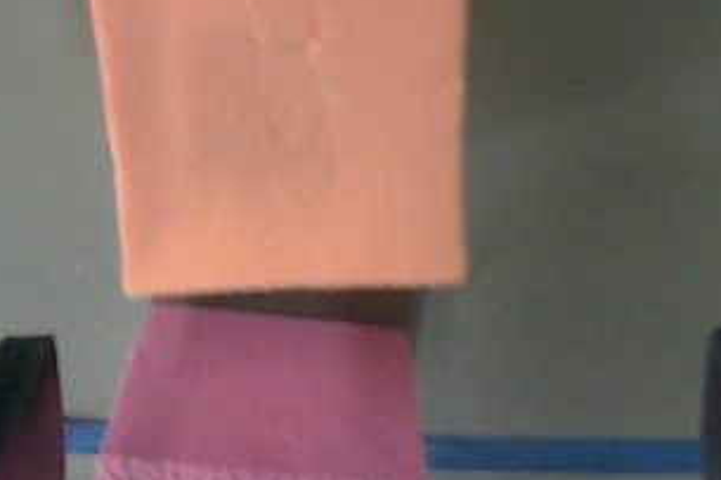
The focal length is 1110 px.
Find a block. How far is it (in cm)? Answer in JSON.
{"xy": [280, 13], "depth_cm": 17.4}
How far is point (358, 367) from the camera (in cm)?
23.3
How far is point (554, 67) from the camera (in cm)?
23.1
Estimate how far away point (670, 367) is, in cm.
25.4
